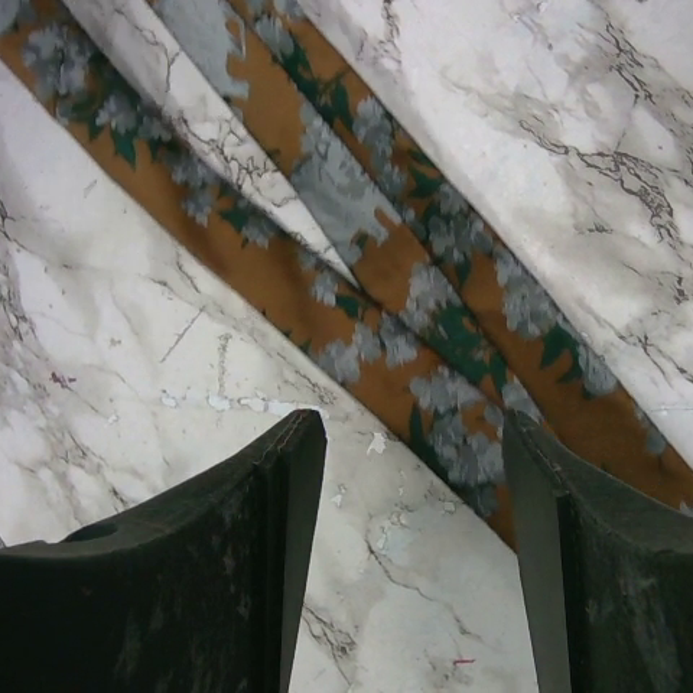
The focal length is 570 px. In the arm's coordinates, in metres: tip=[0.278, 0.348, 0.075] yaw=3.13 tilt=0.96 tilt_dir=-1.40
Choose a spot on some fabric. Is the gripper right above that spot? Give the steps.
Fabric: pixel (445, 338)
Where the gripper would land: (457, 414)
Gap right in the picture ≈ -0.003 m
Gap up in the picture ≈ 0.028 m
Picture right, in the arm's axes = (cos(yaw), sin(yaw)) = (cos(3.13), sin(3.13)) = (-1.000, 0.012)
Picture up, in the arm's axes = (-sin(yaw), cos(yaw)) = (-0.012, -1.000)
Move = gap right · picture right + gap up · picture up = -0.003 · (-1.000, 0.012) + 0.028 · (-0.012, -1.000) = (0.003, -0.028) m
Target = tip + move = (0.278, 0.348) + (0.003, -0.028) = (0.281, 0.320) m
Length of the move = √(0.003² + (-0.028)²) = 0.028 m
Lined up (within 0.02 m)? 0.028 ≥ 0.02, so no
